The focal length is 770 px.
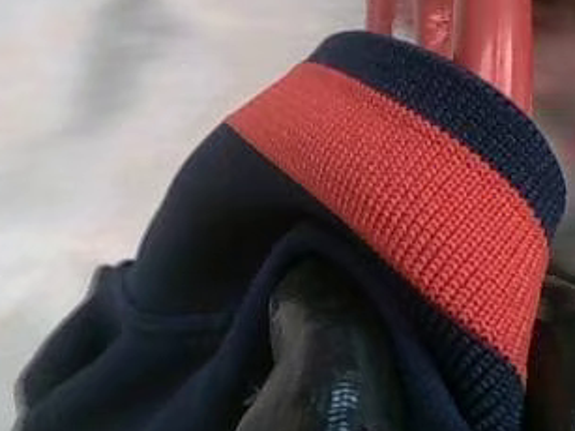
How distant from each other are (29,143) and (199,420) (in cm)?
73.0

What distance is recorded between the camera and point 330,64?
0.298 ft

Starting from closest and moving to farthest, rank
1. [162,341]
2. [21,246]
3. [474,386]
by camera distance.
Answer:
1. [474,386]
2. [162,341]
3. [21,246]

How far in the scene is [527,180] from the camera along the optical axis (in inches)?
2.80

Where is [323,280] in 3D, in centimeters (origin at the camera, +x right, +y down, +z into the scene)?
(0.4, 0.7, 8.1)

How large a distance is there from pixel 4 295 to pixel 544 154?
0.723 meters

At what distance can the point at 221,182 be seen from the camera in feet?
0.345

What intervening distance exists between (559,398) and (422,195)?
0.022 m

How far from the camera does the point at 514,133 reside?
0.072 meters

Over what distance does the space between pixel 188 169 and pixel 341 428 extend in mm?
64

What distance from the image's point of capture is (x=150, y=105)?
81.7 cm

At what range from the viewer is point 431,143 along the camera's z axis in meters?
0.072

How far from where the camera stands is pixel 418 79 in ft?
0.253

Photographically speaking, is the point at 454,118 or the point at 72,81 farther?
the point at 72,81

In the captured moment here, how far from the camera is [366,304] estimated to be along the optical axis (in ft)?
0.247

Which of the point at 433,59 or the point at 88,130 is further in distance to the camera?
the point at 88,130

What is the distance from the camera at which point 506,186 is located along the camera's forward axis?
0.070 m

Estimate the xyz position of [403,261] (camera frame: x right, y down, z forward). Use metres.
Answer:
(0.011, 0.004, 0.069)

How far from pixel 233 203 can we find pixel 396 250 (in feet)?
0.125

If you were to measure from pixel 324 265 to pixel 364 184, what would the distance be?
0.042 ft

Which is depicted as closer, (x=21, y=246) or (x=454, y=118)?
(x=454, y=118)

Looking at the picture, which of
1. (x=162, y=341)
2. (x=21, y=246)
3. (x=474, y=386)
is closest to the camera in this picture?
(x=474, y=386)

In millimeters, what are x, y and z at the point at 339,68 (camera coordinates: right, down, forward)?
(6, -17, 88)
